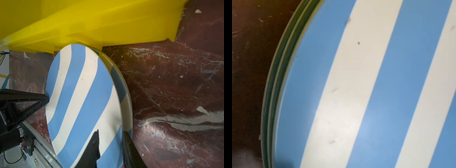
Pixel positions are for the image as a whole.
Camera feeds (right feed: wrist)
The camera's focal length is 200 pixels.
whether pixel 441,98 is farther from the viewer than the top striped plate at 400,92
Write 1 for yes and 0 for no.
1
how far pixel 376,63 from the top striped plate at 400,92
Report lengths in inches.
1.0
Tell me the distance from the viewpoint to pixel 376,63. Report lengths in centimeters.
11.7
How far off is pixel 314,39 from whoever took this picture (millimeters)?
89
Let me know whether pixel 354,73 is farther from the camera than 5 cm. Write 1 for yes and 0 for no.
1
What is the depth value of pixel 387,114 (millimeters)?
131
